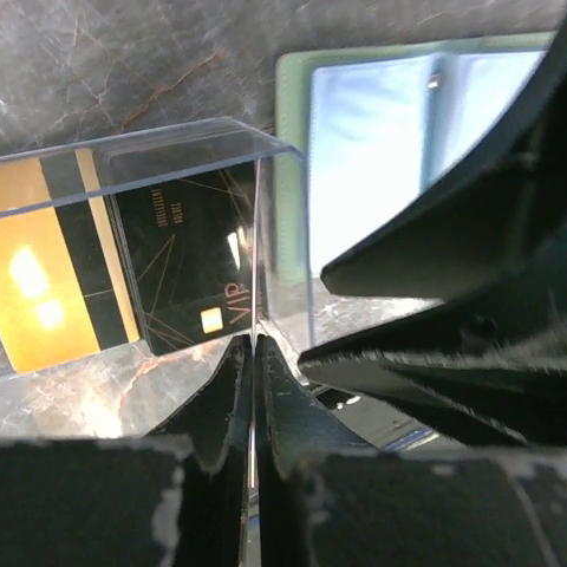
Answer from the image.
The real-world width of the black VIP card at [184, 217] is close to 53mm.
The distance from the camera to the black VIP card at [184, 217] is 196mm.
